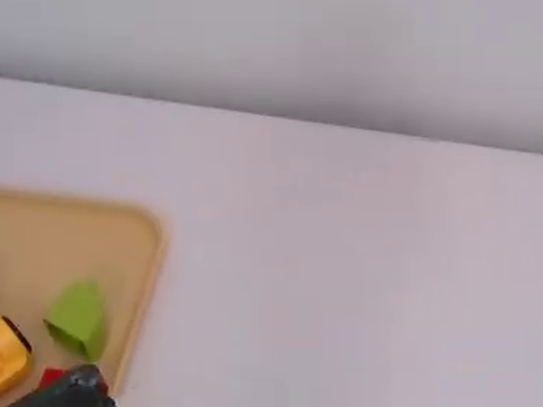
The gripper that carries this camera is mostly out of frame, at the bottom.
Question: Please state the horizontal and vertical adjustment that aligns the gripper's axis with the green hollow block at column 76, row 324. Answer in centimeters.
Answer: 16.3 cm left / 14.1 cm down

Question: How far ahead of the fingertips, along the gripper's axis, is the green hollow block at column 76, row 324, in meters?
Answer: 0.191 m

